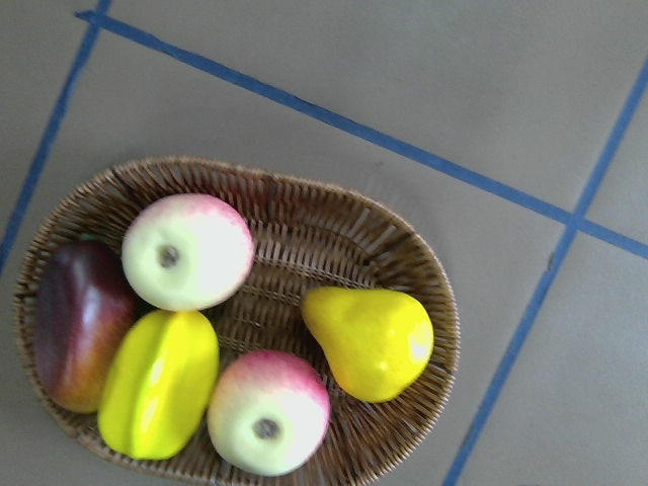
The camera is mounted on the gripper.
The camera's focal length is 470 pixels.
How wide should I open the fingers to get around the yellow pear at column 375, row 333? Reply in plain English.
Edge to edge, the yellow pear at column 375, row 333 spans 6.9 cm.

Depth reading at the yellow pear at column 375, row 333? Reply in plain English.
From the viewpoint of this photo, the yellow pear at column 375, row 333 is 27.7 cm away.

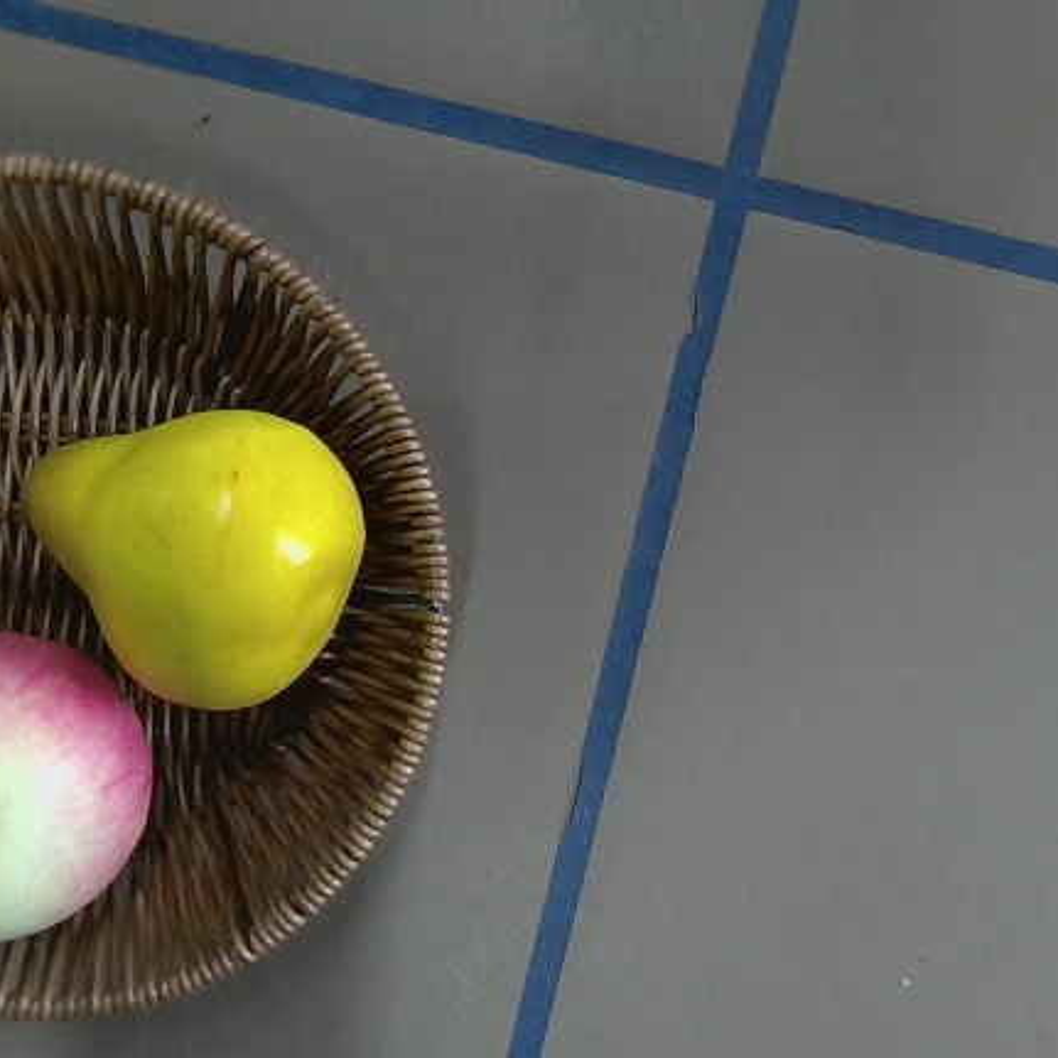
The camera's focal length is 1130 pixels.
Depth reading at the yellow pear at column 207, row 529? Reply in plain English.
From the viewpoint of this photo, the yellow pear at column 207, row 529 is 26.6 cm away.

